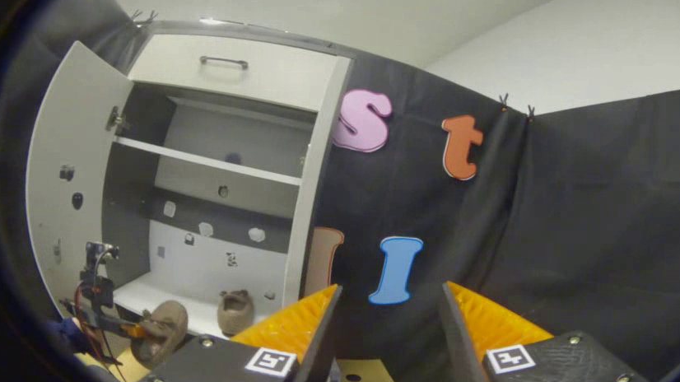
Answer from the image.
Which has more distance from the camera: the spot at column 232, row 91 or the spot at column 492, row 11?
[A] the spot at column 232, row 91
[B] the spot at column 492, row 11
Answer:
B
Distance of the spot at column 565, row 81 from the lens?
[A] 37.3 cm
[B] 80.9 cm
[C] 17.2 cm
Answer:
B
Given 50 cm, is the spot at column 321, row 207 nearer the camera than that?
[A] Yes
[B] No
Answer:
B
